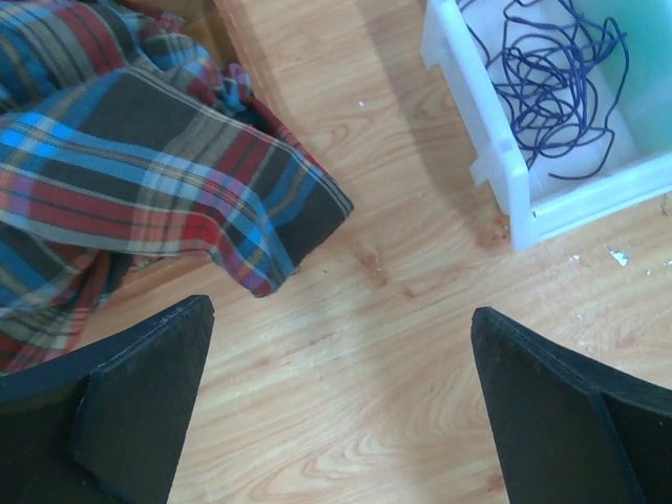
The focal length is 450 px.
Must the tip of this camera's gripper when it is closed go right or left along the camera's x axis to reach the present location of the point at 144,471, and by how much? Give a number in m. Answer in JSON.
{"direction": "left", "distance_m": 0.046}

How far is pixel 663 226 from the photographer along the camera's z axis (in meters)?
0.300

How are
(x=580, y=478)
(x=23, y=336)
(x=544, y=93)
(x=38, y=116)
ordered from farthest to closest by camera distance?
(x=544, y=93)
(x=23, y=336)
(x=38, y=116)
(x=580, y=478)

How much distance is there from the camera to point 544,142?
0.988 feet

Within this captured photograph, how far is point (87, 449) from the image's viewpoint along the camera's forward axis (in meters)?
0.080

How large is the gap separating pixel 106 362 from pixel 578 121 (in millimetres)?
319

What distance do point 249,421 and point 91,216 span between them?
19.2cm

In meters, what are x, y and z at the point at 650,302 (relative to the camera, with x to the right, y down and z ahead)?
(0.211, 0.034, 0.298)

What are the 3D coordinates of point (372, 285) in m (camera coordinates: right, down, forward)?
(0.026, 0.023, 0.321)

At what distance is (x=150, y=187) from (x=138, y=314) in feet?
0.563

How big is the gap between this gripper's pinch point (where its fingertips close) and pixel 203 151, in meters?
0.115

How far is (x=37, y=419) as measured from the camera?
67 mm

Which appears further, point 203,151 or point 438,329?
point 438,329

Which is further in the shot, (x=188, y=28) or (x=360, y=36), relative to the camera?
(x=360, y=36)

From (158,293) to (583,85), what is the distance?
1.091 ft

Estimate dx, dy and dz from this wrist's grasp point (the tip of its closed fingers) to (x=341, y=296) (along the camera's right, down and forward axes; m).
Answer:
(0.003, 0.012, 0.173)

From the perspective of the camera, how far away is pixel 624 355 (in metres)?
0.298

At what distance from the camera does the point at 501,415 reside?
0.391 ft

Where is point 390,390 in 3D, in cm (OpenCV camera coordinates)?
(3.8, 9.7, 31.5)

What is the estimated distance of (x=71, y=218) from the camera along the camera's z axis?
197 millimetres

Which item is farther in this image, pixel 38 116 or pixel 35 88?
pixel 35 88

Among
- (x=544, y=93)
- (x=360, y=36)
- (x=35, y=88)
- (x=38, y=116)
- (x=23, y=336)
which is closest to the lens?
(x=38, y=116)

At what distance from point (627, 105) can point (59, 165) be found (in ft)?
1.085

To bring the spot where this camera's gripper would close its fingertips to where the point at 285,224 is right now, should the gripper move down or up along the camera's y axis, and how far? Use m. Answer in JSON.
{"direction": "up", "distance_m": 0.034}

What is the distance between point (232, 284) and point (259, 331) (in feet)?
0.130

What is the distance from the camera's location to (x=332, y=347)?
0.322 m

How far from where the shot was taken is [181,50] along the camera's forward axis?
0.258 m
